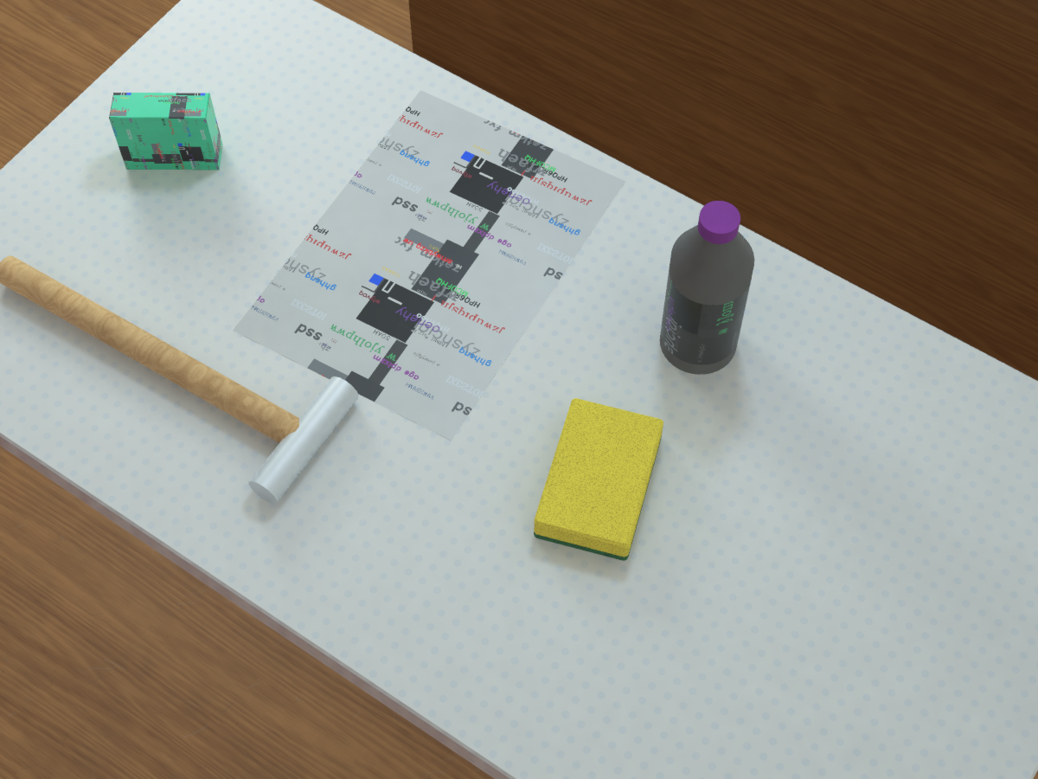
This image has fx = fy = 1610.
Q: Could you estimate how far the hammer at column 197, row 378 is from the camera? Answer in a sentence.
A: The hammer at column 197, row 378 appears at a camera distance of 4.2ft.
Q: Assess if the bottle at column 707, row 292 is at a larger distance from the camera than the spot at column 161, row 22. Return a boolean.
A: False
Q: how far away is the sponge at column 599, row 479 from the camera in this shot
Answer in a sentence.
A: The picture puts the sponge at column 599, row 479 at a depth of 4.0ft.
